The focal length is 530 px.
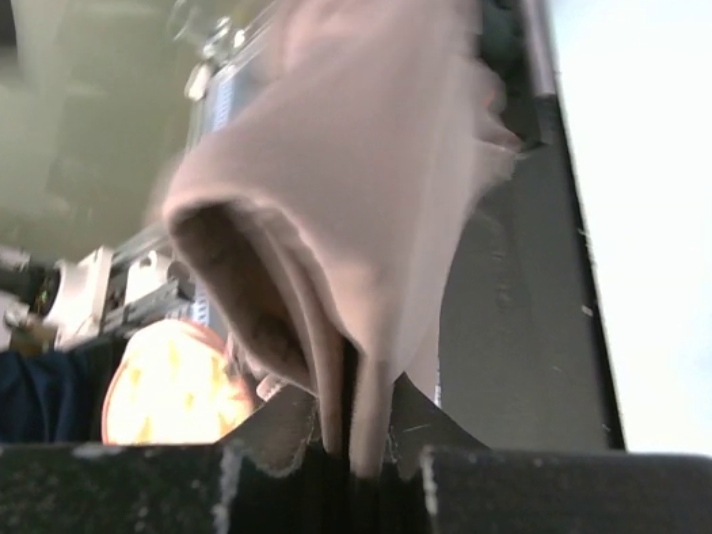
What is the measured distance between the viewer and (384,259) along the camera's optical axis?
0.10 metres

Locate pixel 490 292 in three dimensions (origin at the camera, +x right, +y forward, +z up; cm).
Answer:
(10.0, 40.2, -1.8)

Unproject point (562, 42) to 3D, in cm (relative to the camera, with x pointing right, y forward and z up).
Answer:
(16.2, 42.1, 17.7)

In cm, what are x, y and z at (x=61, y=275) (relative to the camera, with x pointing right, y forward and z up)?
(-50.6, 90.0, -1.4)

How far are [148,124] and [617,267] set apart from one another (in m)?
1.02

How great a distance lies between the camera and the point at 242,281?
4.39 inches

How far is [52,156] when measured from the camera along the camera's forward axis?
1302 millimetres

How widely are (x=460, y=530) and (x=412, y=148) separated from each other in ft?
0.29

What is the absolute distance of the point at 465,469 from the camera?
33 mm

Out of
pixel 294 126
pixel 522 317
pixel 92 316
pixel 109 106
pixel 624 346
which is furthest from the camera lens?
pixel 109 106

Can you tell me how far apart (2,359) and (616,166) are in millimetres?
994

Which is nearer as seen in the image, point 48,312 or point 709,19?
point 709,19

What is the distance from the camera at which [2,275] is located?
860 mm

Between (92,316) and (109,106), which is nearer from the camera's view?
(92,316)

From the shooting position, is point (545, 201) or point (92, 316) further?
point (92, 316)

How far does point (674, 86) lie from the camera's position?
0.35m

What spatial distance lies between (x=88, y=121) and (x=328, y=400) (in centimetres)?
125.0

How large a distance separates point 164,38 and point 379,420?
0.96m

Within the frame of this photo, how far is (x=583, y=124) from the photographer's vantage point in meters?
0.39

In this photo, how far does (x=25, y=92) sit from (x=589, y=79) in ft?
3.77

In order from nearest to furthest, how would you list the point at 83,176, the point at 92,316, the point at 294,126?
the point at 294,126
the point at 92,316
the point at 83,176

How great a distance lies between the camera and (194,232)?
0.10 metres

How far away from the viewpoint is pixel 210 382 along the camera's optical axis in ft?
1.61
